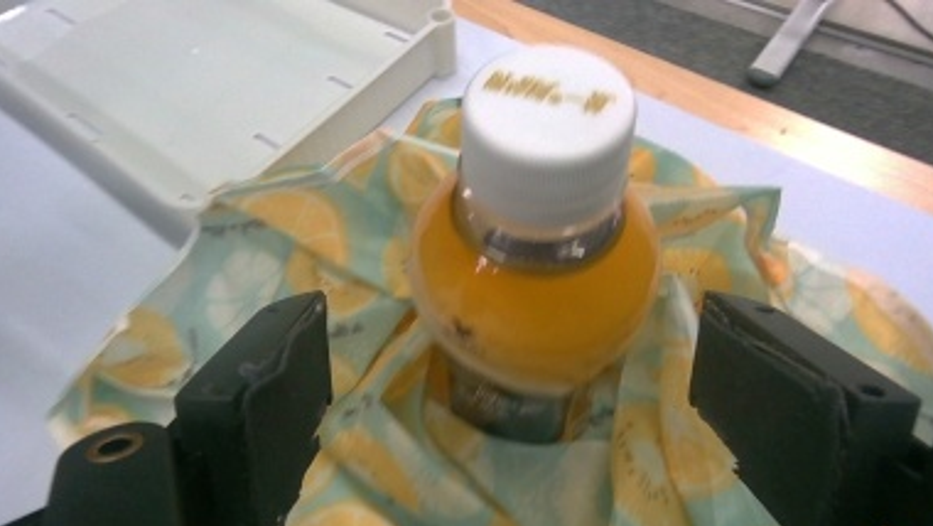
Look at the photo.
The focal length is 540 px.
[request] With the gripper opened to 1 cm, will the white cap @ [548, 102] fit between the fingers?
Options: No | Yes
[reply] No
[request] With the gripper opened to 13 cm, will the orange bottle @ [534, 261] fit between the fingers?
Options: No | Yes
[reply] Yes
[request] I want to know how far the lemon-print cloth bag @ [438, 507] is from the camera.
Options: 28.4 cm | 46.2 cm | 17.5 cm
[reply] 17.5 cm
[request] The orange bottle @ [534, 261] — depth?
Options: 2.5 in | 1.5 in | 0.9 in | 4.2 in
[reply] 4.2 in
